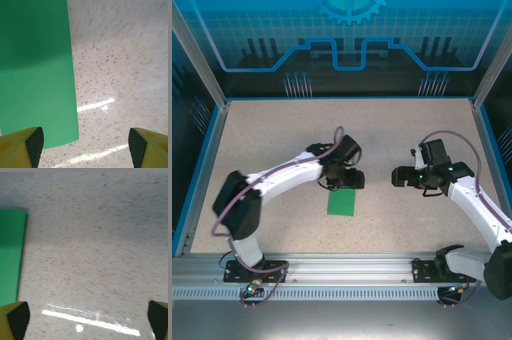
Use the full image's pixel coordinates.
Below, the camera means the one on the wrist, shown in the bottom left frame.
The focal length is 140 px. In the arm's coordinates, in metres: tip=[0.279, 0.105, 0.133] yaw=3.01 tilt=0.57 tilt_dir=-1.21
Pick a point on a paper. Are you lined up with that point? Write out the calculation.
Paper: at (4, 256)
Going straight down, the gripper lands at: (112, 282)
Gap right in the image ~ -0.215 m
Gap up in the image ~ 0.044 m
Image right, in the arm's axes = (cos(yaw), sin(yaw)) = (cos(3.01), sin(3.01)) = (-0.991, 0.131)
Image up, in the arm's axes = (-sin(yaw), cos(yaw)) = (-0.131, -0.991)
Move = gap right * image right + gap up * image up = -0.215 * (-0.991, 0.131) + 0.044 * (-0.131, -0.991) = (0.207, -0.072) m
Target = tip + move = (0.279, 0.105) + (0.207, -0.072) = (0.486, 0.033) m
Length of the move = sqrt(0.207**2 + (-0.072)**2) = 0.219 m
Lined up (within 0.02 m)? 0.219 >= 0.02, so no
